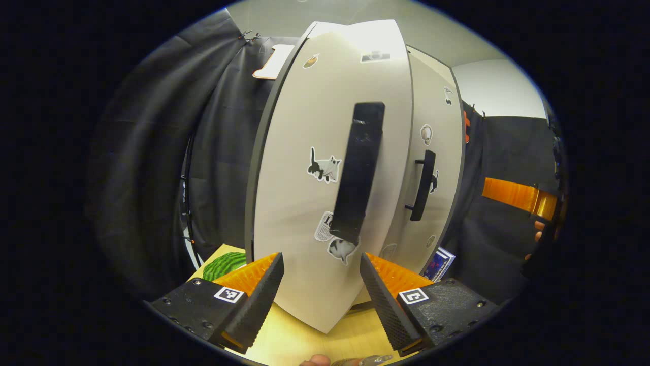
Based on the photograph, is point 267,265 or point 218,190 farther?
point 218,190

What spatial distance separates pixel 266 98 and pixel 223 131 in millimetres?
258

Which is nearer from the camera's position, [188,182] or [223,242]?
[188,182]

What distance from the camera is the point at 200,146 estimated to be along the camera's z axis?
0.546m

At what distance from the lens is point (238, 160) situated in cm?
63.5

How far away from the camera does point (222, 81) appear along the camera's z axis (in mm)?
518

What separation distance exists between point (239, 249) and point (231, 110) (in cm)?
76.3

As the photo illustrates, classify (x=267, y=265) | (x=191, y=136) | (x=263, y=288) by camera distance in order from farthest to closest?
(x=191, y=136) → (x=267, y=265) → (x=263, y=288)

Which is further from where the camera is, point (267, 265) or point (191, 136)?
point (191, 136)

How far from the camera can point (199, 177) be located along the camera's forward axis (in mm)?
566

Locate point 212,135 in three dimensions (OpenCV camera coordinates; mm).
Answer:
(-504, -254, 563)

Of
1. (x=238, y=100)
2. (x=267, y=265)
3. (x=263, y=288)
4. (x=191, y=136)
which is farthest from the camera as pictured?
(x=238, y=100)

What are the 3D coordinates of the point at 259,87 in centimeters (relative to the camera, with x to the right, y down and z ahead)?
(-31.1, -52.5, 58.9)

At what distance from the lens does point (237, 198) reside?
0.660 meters

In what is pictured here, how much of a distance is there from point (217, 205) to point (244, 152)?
12.07 inches

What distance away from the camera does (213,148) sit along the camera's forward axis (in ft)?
1.896

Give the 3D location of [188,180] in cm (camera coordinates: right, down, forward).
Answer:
(-61.4, -2.6, 53.6)

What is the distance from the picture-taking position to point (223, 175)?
0.619m

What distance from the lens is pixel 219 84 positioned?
513 mm

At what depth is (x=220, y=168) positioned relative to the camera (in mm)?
608

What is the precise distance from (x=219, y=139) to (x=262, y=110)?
241mm

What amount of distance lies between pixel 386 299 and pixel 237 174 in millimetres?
728

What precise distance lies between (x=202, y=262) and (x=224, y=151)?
2.259 feet
